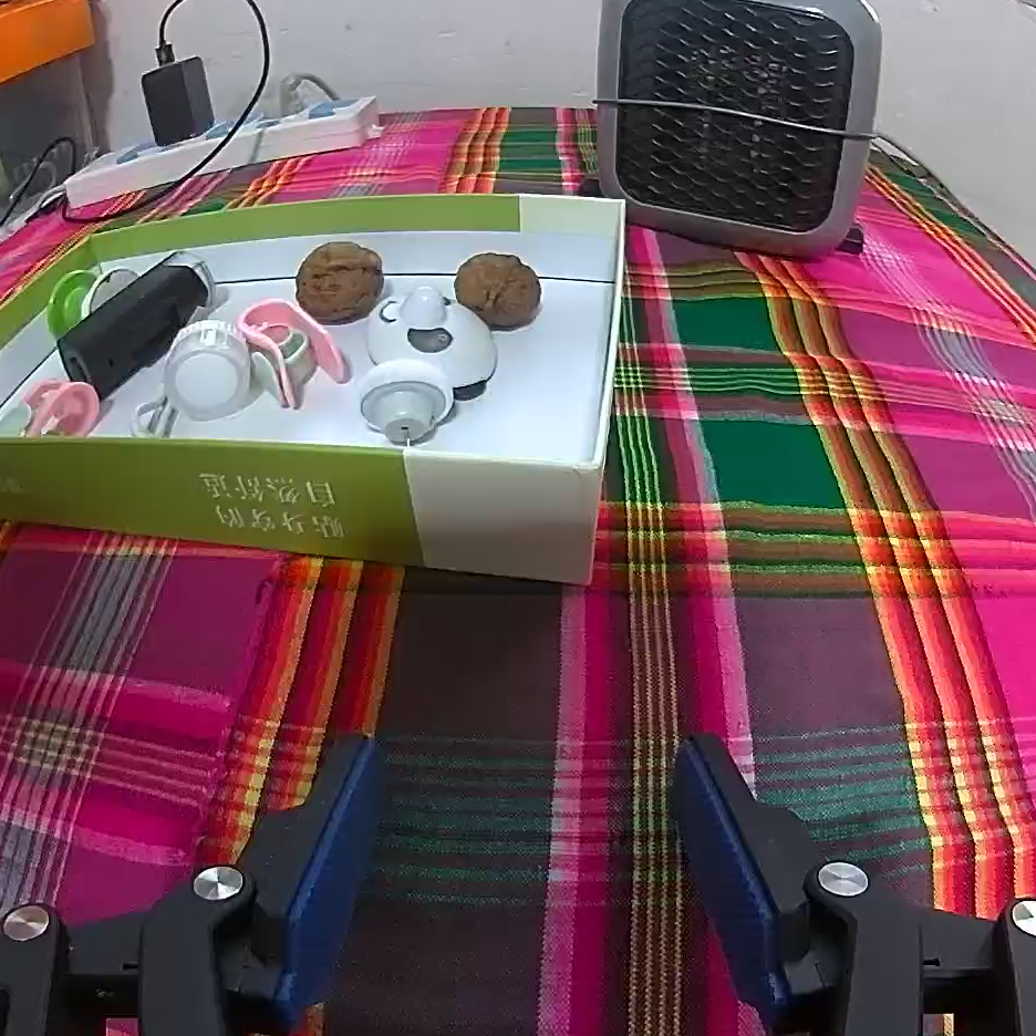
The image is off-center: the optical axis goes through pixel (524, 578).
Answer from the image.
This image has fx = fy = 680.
Tell me the x, y and z of the white round gadget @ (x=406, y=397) as seen from the camera, in m, with x right, y down, z forward.
[-0.031, -0.049, 0.179]
Relative to the camera, what is the 3D location of the grey fan heater? Give three values in m along the axes x right, y down, z forward.
[0.084, -0.199, 0.200]
